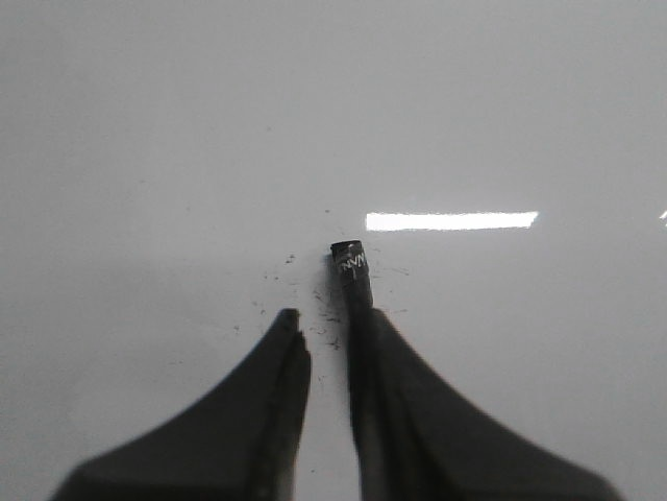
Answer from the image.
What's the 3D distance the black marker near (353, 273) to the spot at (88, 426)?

21 centimetres.

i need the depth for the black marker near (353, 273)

32 centimetres.

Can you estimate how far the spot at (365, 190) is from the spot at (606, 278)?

17 centimetres.

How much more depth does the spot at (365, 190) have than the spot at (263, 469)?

28 centimetres.

